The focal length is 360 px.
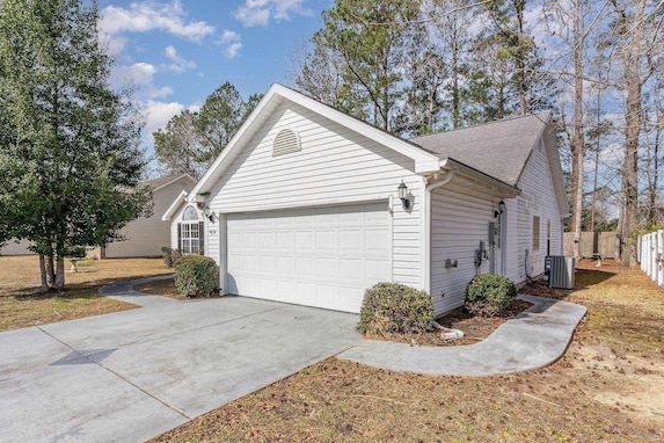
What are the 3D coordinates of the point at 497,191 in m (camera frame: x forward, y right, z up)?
(8.51, 3.89, 0.70)

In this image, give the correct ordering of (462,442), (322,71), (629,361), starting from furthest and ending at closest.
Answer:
1. (322,71)
2. (629,361)
3. (462,442)

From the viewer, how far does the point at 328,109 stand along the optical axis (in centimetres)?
702

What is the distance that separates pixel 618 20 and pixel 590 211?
91.3 ft

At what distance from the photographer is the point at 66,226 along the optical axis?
10.7 metres

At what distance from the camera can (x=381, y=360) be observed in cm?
476

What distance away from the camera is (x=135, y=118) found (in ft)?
40.0

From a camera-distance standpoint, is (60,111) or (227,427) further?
(60,111)

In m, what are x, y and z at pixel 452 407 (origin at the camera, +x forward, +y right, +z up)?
(3.53, 1.17, -1.82)

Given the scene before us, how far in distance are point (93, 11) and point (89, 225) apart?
679 centimetres

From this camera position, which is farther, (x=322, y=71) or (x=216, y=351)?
(x=322, y=71)

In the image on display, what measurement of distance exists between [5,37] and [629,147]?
15.1 m

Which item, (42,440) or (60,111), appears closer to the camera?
(42,440)

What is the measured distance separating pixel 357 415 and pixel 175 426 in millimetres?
1678

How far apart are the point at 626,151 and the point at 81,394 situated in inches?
348

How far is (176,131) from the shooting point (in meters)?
26.6

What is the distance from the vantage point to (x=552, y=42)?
5364mm

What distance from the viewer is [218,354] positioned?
507 centimetres

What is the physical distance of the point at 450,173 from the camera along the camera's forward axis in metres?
6.04

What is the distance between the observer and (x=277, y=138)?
8.23 m

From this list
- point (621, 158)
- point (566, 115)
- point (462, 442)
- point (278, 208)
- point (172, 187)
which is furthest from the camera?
point (172, 187)

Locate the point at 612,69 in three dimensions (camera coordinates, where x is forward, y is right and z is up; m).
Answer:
(5.21, 4.00, 2.18)

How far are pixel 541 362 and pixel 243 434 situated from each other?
381 centimetres
